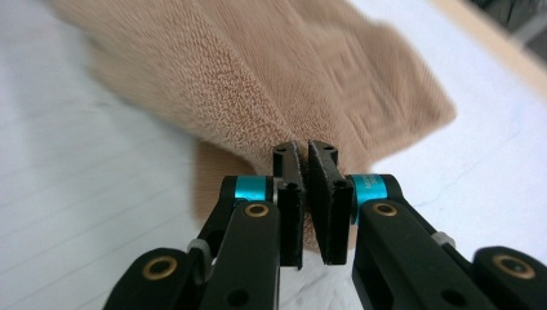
The mat at (78, 194) sits 0.176m from the camera.
Pixel (365, 261) sits 0.070m from the camera.
Pixel (259, 196) sits 0.084m from the camera.
Pixel (462, 169) sits 0.216m from the camera.
Pixel (358, 40) sits 0.248m from the camera.
